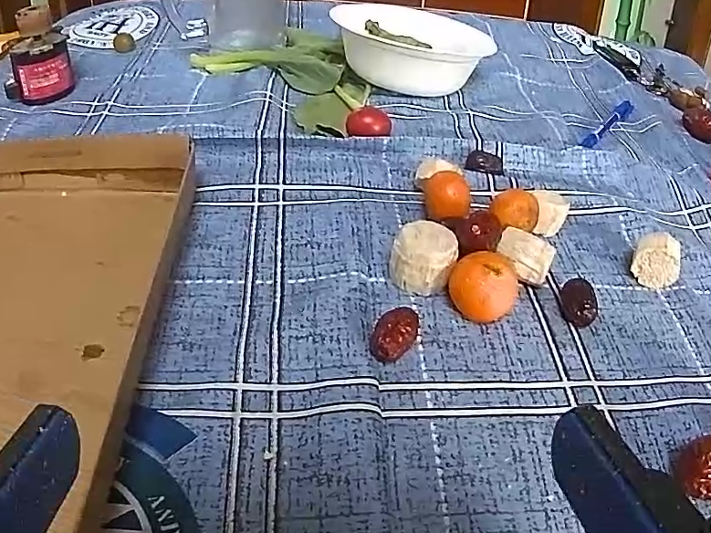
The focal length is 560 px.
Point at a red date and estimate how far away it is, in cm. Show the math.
Location: (398, 328)
Edges: (373, 355), (415, 312)
Span in pixels = √((415 − 373)² + (355 − 312)²) = 60 px
True span ≈ 2.9 cm
Depth = focal length × true span / span in pixels = 560 × 2.9 / 60 = 27.1 cm
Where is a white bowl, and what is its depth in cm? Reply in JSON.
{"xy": [398, 67], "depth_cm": 44.2}
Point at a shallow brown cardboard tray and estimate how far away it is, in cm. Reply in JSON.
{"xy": [2, 286], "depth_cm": 28.3}
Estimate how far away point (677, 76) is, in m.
0.571
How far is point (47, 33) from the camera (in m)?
0.460
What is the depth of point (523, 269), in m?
0.288
